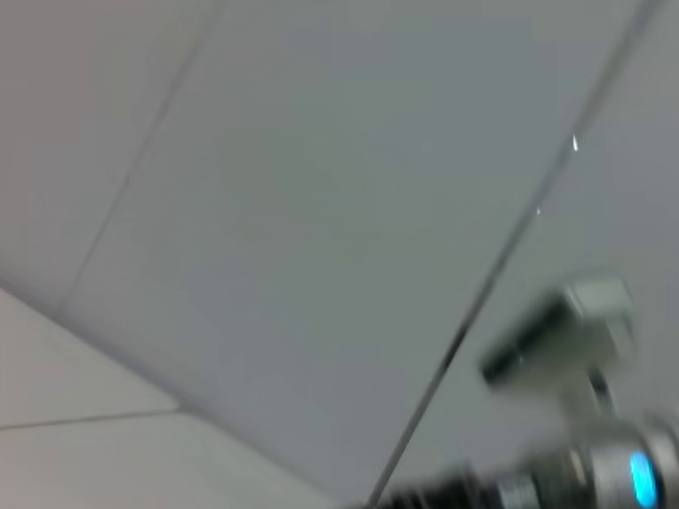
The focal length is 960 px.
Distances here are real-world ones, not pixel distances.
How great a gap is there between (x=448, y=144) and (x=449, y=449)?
27.5 cm

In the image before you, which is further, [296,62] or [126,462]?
[296,62]

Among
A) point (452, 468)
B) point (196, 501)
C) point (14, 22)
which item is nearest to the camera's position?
point (196, 501)

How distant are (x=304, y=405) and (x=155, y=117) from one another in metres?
0.329

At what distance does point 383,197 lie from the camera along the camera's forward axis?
891 mm

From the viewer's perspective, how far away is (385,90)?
2.949 feet

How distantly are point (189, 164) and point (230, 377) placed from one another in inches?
8.48

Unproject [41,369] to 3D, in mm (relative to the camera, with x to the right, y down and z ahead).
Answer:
(-251, 97, 805)

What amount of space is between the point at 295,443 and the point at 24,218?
1.228ft

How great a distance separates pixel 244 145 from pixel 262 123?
0.090 feet

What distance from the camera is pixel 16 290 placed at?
993mm

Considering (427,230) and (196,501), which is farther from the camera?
(427,230)

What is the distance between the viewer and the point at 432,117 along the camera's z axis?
2.894 feet

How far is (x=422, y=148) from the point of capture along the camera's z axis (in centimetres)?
88.3

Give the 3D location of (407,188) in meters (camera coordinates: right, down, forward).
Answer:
(0.062, -0.061, 0.885)

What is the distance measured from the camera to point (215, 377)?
3.029 feet

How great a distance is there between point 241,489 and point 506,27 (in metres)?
0.465

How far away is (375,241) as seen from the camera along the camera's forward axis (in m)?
0.889

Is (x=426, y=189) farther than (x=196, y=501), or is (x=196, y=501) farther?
(x=426, y=189)

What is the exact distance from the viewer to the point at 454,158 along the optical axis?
872 millimetres

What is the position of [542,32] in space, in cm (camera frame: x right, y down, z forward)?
(17.9, -19.6, 85.8)

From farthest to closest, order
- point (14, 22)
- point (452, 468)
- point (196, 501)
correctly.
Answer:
point (14, 22)
point (452, 468)
point (196, 501)

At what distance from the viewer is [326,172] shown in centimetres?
91.0
